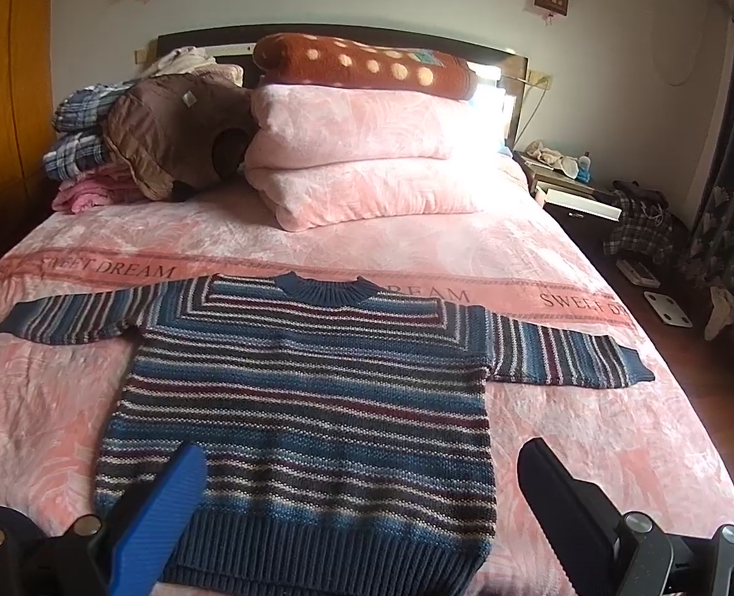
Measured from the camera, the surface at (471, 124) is 97 cm away.
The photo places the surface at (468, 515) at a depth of 36 cm.
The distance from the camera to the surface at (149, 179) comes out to 92 cm.
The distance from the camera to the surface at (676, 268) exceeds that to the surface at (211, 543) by 169 cm.
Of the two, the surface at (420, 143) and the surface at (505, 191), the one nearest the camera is the surface at (420, 143).
